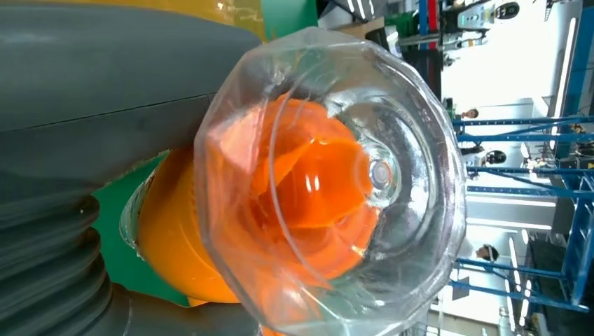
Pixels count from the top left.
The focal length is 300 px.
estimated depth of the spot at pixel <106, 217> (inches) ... 12.4
